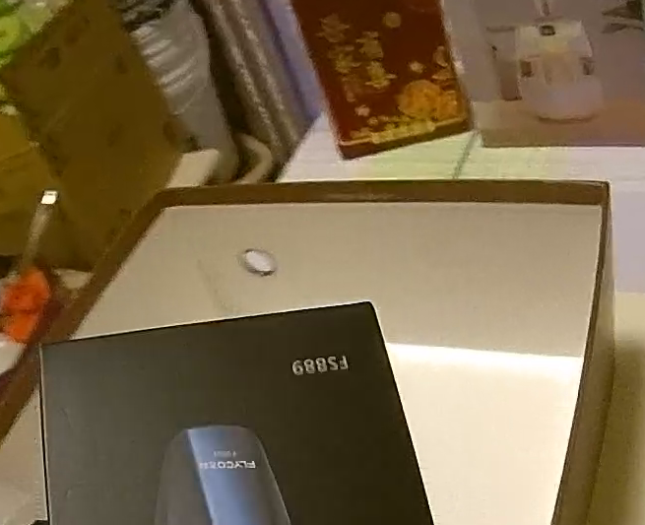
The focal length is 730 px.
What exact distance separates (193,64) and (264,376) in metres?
1.385

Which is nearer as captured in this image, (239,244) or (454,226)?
(454,226)

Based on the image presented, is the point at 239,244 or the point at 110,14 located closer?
the point at 239,244

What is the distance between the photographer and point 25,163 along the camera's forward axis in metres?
1.016

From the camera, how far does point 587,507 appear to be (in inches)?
11.71

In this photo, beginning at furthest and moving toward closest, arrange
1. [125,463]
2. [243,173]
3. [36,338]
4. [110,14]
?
[243,173] → [110,14] → [36,338] → [125,463]

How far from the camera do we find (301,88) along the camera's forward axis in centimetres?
165.0

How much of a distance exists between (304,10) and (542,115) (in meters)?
0.181

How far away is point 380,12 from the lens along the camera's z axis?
1.631 feet

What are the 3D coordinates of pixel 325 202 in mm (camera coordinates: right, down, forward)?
(2, -30, 363)

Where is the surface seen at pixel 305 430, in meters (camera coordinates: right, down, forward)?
(-0.003, 0.031, 0.132)

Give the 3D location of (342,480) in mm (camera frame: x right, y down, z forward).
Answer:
(4, 39, 127)

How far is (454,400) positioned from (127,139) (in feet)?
3.244

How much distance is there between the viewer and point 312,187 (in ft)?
1.195

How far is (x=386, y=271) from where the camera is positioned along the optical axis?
1.248 ft

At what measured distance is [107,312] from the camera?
364 millimetres

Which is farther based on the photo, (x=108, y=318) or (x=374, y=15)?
(x=374, y=15)

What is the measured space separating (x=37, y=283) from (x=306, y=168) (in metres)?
0.578

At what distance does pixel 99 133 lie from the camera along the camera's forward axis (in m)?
1.157

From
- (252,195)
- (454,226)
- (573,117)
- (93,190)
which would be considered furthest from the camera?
(93,190)

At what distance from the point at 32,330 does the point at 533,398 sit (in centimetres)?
74.9

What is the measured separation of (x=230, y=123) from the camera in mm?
1697
